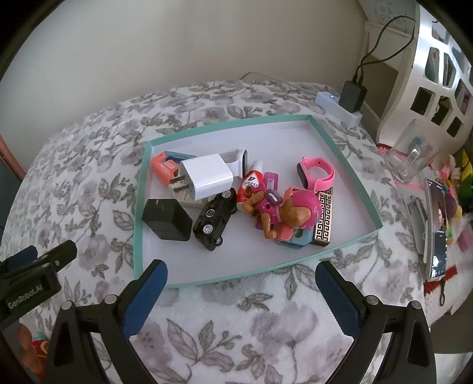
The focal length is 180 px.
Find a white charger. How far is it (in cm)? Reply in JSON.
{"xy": [207, 176], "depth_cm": 16.9}
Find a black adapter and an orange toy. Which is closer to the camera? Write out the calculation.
Black adapter: pixel (167, 220), depth ≈ 16.7 cm
Orange toy: pixel (163, 167), depth ≈ 24.1 cm
Depths: 16.7 < 24.1
Answer: black adapter
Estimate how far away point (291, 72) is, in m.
0.432
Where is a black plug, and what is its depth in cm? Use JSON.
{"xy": [344, 105], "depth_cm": 30.0}
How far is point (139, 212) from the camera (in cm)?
20.4
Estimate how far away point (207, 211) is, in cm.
19.3
